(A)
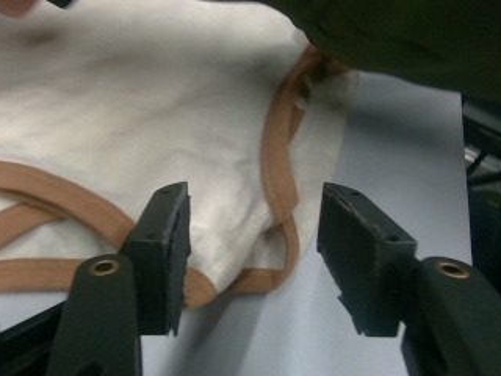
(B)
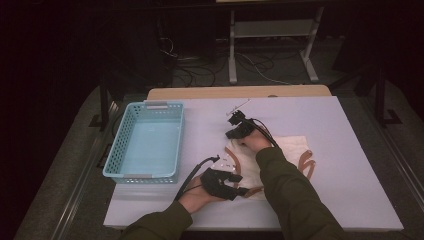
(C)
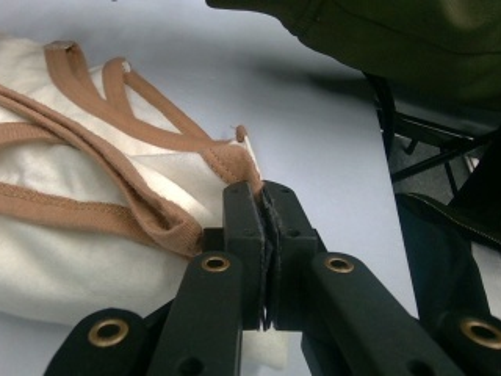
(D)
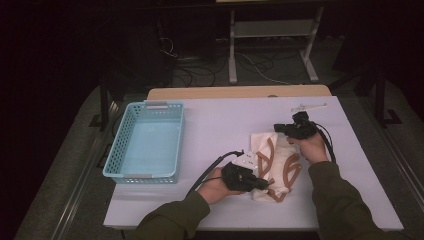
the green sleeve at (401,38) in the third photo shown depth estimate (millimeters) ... 206
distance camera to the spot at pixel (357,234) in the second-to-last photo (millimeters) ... 187
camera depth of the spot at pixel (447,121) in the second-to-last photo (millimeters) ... 676
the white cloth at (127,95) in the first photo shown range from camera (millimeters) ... 163
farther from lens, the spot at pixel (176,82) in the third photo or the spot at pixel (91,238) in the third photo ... spot at pixel (176,82) in the third photo
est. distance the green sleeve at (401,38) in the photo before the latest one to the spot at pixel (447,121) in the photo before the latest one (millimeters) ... 552
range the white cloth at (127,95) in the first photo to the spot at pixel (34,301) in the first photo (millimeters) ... 101
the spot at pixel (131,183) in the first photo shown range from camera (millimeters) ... 139
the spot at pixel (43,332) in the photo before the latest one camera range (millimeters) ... 120
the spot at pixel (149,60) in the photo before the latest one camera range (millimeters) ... 229
